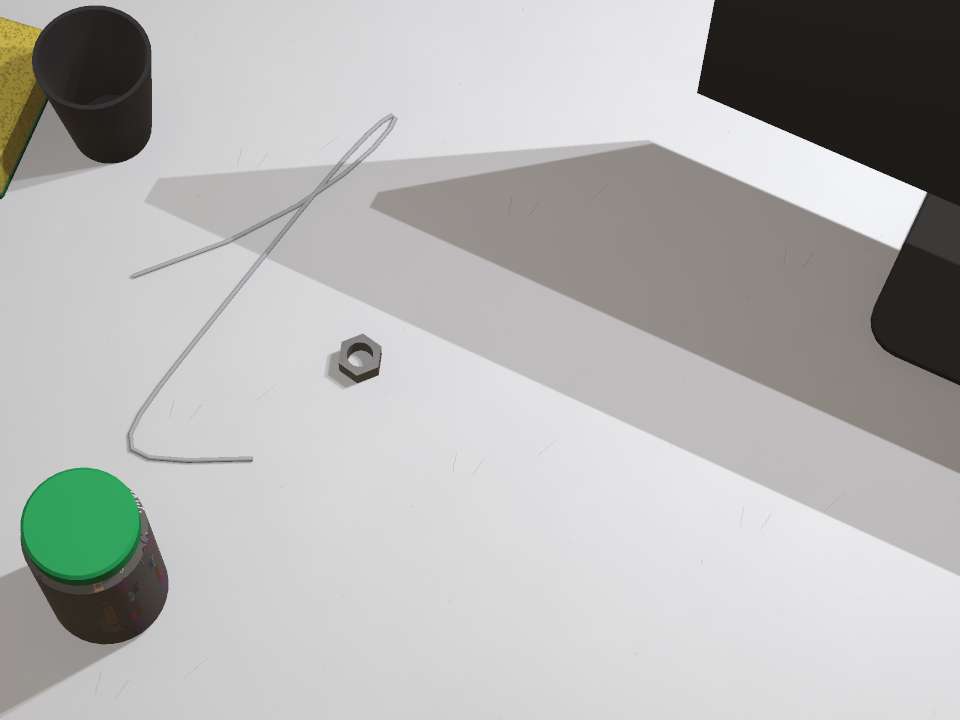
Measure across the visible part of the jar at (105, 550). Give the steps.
Physical size ~ 7.0 cm
Edges: (39, 583), (150, 528)
Size in the image = sqrt((150 - 39)**2 + (583 - 528)**2) = 124 px
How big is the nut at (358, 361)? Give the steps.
Physical size ~ 3.2 cm
Edges: (356, 382), (363, 334)
Size in the image = sqrt((363 - 356)**2 + (382 - 334)**2) = 49 px
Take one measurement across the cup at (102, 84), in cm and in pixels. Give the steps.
Physical size ~ 7.3 cm
Edges: (39, 84), (151, 84)
Size in the image = 151 - 39 = 112 px
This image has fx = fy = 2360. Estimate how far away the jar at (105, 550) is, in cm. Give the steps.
Depth = focal length * physical size / size in the image = 2360 * 7.0 / 124 = 133.2 cm
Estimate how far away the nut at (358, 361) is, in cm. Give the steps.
Depth = focal length * physical size / size in the image = 2360 * 3.2 / 49 = 154.1 cm
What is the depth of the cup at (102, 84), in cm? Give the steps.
Depth = focal length * physical size / size in the image = 2360 * 7.3 / 112 = 153.8 cm
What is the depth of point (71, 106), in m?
1.490
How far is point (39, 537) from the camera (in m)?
1.344
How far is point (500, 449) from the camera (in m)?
1.505
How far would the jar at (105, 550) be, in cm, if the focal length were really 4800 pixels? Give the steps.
Depth = focal length * physical size / size in the image = 4800 * 7.0 / 124 = 271.0 cm
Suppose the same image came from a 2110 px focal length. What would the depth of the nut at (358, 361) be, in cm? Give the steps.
Depth = focal length * physical size / size in the image = 2110 * 3.2 / 49 = 137.8 cm
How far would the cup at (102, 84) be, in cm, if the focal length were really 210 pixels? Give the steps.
Depth = focal length * physical size / size in the image = 210 * 7.3 / 112 = 13.7 cm
